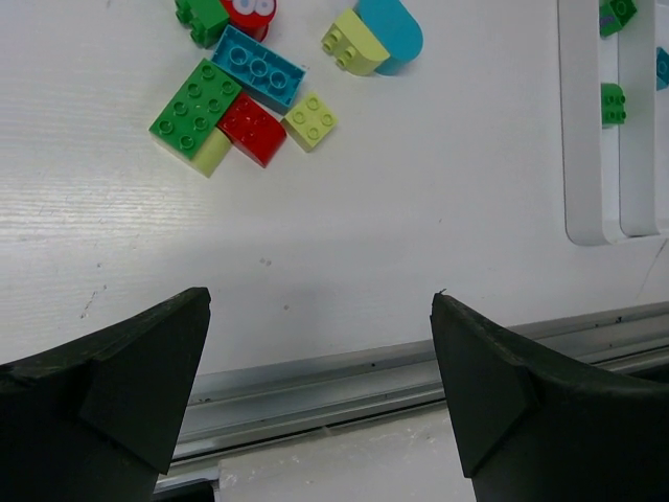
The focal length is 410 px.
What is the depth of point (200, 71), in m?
0.276
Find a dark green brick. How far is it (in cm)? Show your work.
Pixel: (199, 105)
Edge pixels: (168, 146), (224, 73)
Size in the image = sqrt((224 - 168)**2 + (146 - 73)**2) = 92 px
Actual size ~ 6.4 cm
Depth = focal length * actual size / size in the image = 410 * 6.4 / 92 = 28.5 cm
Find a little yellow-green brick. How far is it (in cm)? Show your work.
Pixel: (309, 120)
Edge pixels: (292, 138), (325, 105)
Size in the image = sqrt((325 - 292)**2 + (138 - 105)**2) = 47 px
Actual size ~ 3.6 cm
Depth = focal length * actual size / size in the image = 410 * 3.6 / 47 = 31.4 cm
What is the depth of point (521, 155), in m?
0.408
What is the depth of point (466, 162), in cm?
38.6
